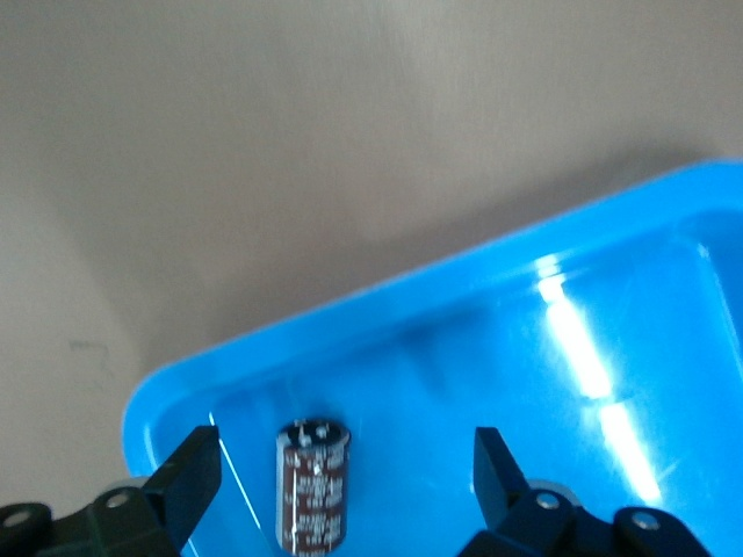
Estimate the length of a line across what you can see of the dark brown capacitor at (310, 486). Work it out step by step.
Actual size ≈ 2.8 cm
Edges: (276, 486), (346, 486)
Size in the image = 346 - 276 = 70 px
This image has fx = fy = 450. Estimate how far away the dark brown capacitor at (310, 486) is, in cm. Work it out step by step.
Distance from the camera = focal length · actual size / size in the image = 450 · 2.8 / 70 = 18.0 cm
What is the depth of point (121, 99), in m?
0.189
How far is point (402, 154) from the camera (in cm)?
17.6
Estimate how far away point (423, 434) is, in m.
0.187
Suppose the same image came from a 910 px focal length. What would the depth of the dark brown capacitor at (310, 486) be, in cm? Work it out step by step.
Distance from the camera = focal length · actual size / size in the image = 910 · 2.8 / 70 = 36.4 cm
